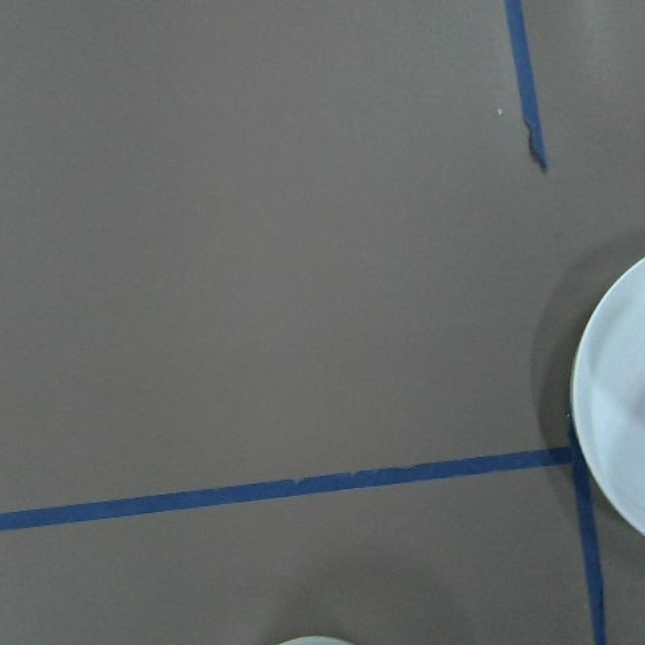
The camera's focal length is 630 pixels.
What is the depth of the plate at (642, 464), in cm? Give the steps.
Real size ≈ 15.1 cm
Edges: (636, 264), (636, 528)
Apparent size = 528 - 264 = 264 px
Depth = focal length × real size / apparent size = 630 × 15.1 / 264 = 36.0 cm
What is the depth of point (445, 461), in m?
0.368
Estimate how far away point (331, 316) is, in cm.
37.5
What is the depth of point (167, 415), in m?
0.368
